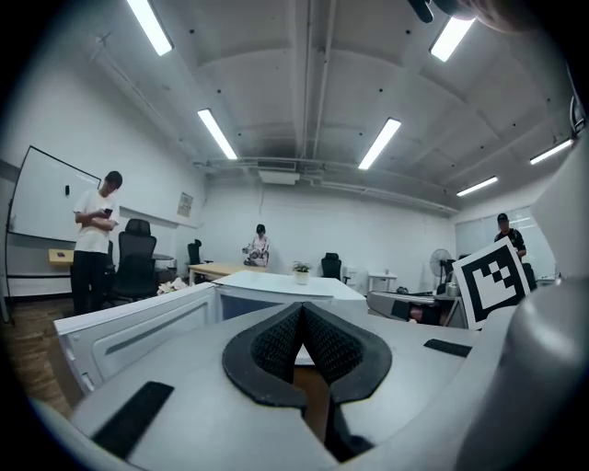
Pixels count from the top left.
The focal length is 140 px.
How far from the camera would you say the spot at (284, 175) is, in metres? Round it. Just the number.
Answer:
3.2
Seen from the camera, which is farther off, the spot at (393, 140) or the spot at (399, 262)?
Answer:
spot at (399, 262)
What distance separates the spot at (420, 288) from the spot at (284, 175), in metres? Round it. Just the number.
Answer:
5.1
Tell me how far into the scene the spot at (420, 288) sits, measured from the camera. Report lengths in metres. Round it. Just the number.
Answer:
3.3
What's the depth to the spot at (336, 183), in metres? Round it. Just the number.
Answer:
3.2
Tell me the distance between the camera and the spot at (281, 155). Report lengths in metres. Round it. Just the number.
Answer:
3.3
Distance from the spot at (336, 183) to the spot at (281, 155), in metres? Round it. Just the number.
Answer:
1.6
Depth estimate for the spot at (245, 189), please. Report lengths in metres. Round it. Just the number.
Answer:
3.8
